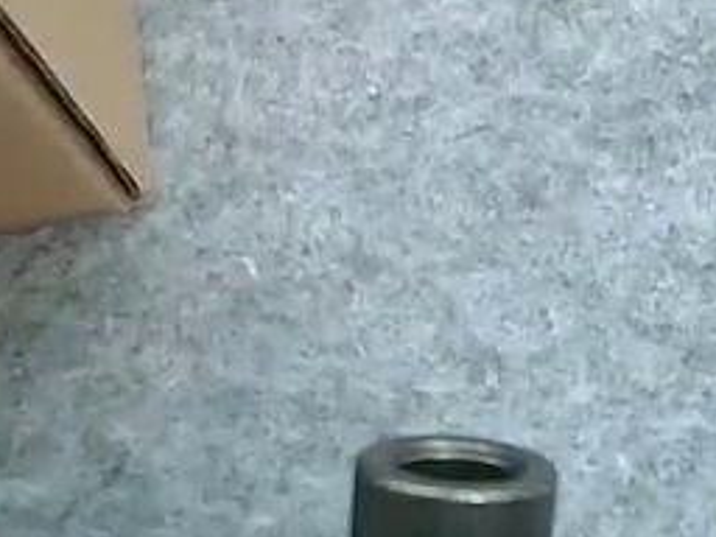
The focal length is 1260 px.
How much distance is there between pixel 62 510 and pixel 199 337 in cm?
3.1

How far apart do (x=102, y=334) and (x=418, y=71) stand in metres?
0.062

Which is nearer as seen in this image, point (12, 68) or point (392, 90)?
point (12, 68)

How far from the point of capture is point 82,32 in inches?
7.26

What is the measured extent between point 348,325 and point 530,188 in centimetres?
3.4

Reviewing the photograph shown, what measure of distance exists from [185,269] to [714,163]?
8.1cm

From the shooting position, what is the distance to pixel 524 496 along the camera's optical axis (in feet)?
0.372

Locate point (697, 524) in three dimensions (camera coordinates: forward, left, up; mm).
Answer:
(166, -46, -35)

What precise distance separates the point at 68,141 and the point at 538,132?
66mm

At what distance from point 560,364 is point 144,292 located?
64 millimetres

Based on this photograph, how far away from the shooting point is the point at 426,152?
0.642ft

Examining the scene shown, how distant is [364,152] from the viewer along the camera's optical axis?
0.198 m

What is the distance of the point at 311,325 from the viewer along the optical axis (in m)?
0.190

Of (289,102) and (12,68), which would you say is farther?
(289,102)

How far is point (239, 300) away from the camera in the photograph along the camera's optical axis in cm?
19.4

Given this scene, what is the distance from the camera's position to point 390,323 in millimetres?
187

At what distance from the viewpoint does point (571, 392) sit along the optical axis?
17.7cm

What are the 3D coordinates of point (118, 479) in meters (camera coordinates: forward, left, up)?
(0.188, 0.034, -0.030)

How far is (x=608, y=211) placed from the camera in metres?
0.186

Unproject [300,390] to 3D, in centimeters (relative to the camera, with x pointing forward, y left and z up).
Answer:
(18.7, 0.8, -1.8)
